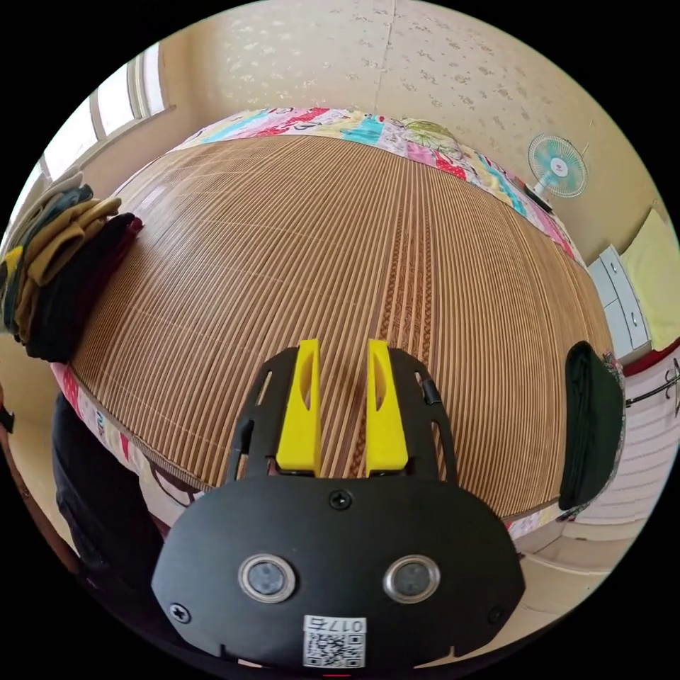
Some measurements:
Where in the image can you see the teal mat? no teal mat in view
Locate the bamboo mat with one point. (284,234)
